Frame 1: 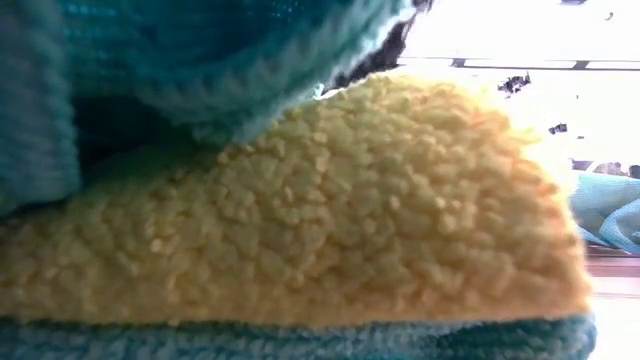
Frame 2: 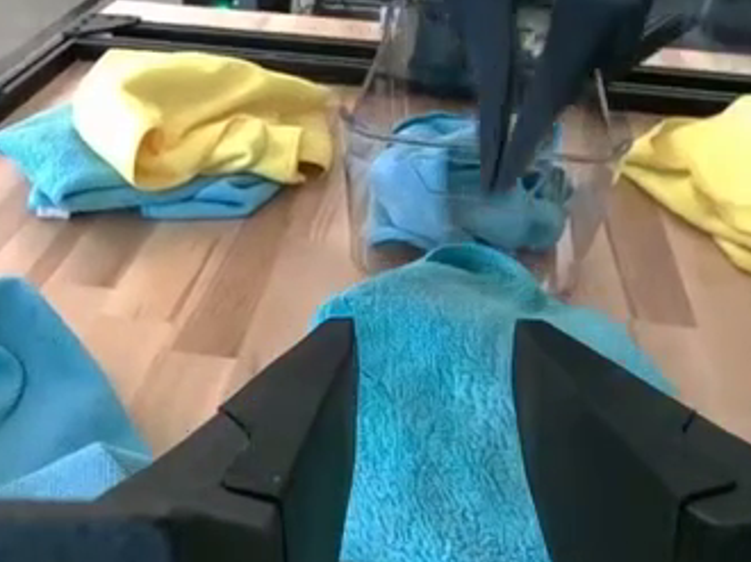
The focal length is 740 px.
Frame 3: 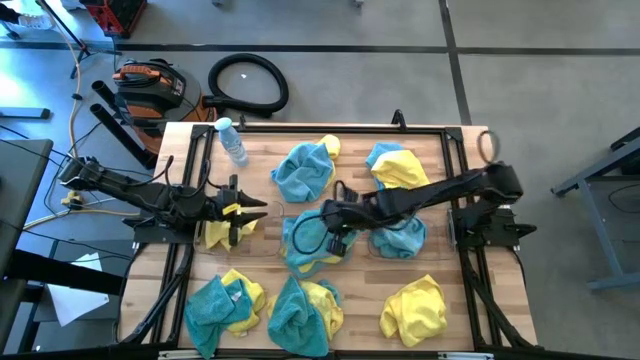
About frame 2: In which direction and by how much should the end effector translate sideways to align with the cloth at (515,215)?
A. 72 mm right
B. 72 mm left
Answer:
A
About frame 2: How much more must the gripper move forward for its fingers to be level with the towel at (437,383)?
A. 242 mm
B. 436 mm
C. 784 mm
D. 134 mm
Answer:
D
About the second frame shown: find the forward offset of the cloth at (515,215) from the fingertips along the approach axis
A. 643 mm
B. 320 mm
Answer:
B
